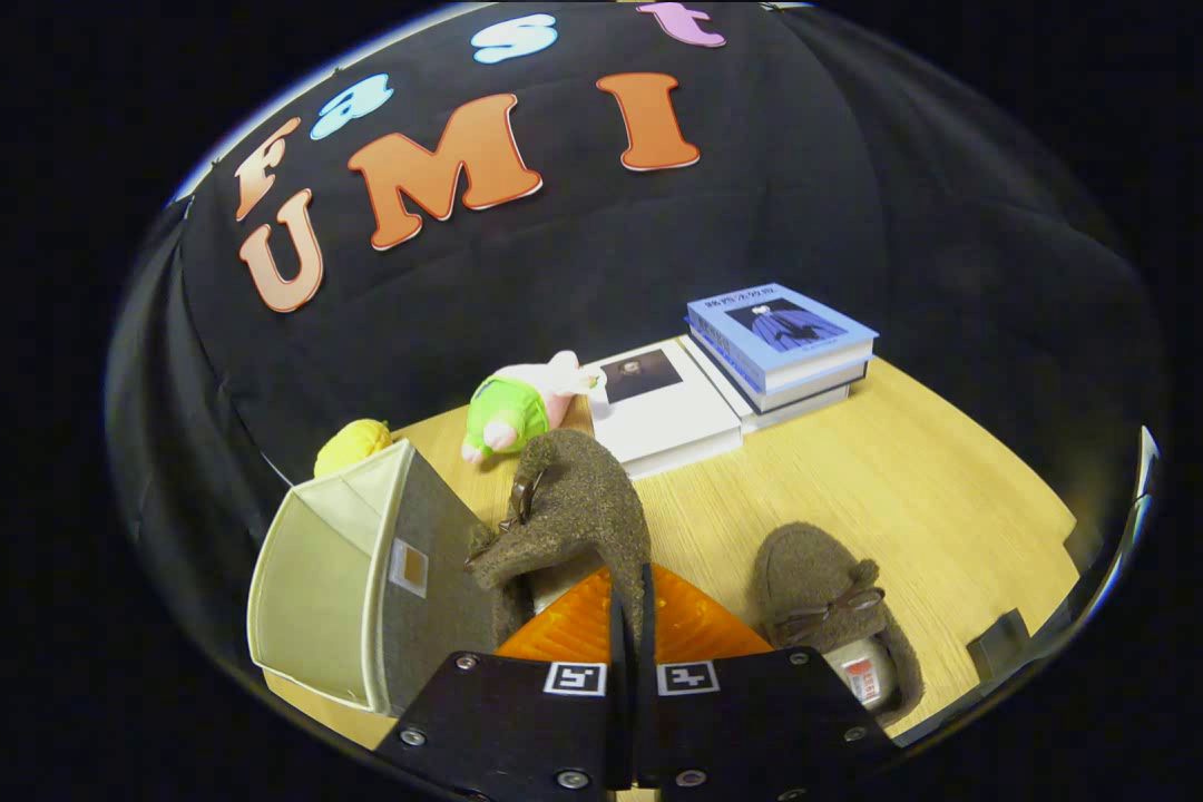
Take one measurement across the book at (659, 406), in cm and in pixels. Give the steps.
True span ~ 16.0 cm
Endpoints: (594, 427), (714, 389)
Apparent span = sqrt((714 - 594)**2 + (427 - 389)**2) = 126 px
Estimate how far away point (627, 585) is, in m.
0.115
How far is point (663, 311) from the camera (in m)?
0.748
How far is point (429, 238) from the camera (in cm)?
54.7
